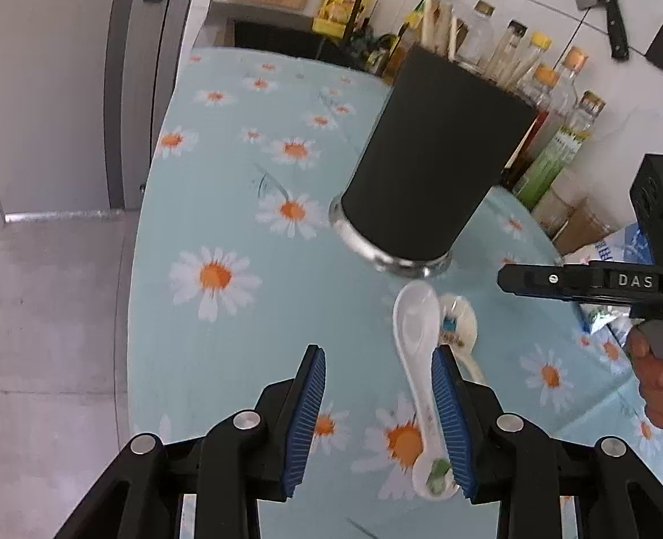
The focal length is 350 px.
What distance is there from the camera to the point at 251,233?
0.266 m

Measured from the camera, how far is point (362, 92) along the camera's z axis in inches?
23.31

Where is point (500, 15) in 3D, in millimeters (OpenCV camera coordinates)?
(316, -513, 511)

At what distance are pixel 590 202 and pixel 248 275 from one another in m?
0.417

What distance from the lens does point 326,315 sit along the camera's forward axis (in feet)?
0.773

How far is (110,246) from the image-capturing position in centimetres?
125.6

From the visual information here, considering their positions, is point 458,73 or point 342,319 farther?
point 342,319

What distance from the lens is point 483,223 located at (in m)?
0.389

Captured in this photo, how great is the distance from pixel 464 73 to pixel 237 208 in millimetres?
198

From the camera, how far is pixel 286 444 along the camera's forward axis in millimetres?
75

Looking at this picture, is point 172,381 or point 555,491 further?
point 172,381

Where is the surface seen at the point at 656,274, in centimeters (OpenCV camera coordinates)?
(17.3, 0.3, 13.0)

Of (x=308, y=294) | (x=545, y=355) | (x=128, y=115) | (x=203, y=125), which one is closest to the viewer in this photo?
(x=308, y=294)

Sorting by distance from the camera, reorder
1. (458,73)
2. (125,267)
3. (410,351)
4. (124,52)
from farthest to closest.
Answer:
(125,267) > (124,52) > (410,351) > (458,73)

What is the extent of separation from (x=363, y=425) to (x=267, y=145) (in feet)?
0.968

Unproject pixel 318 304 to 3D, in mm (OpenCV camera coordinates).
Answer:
(-9, 24, 240)

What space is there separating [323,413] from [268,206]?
177 mm

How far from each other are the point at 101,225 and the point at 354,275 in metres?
1.475

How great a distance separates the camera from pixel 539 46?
1.307 feet

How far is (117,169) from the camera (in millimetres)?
1192

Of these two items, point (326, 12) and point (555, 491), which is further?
point (326, 12)

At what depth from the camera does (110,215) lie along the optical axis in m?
1.348

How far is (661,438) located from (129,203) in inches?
67.81
